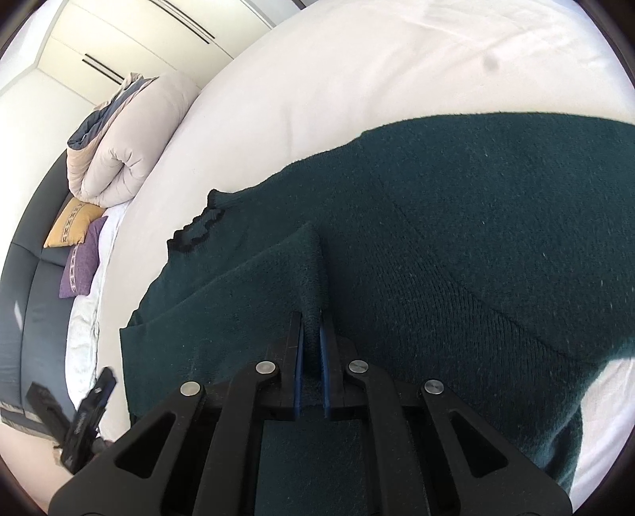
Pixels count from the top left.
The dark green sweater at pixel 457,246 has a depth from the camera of 10.0 cm.
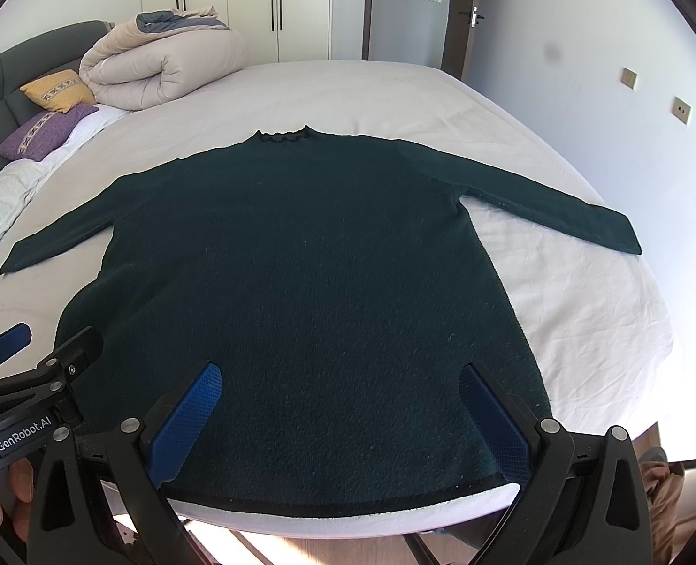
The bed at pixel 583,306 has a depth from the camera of 29.4 cm.
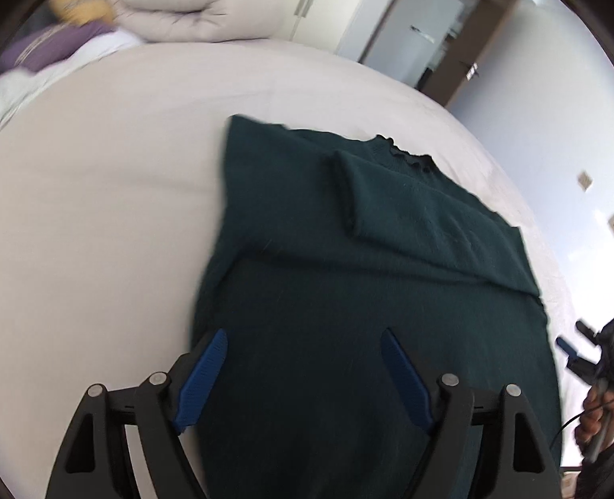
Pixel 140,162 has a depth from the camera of 16.7 cm.
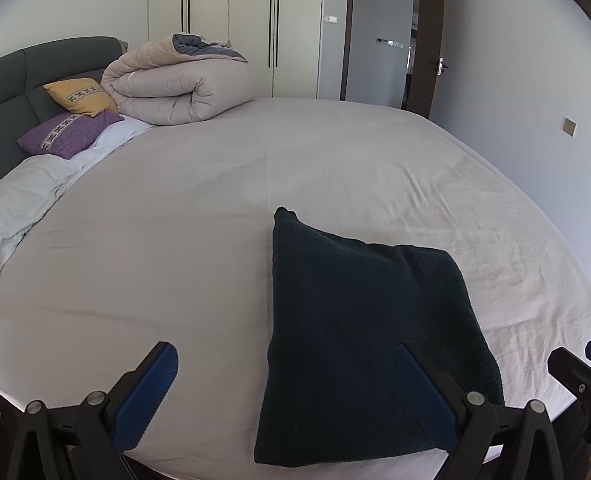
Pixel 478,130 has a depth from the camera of 146.8 cm.
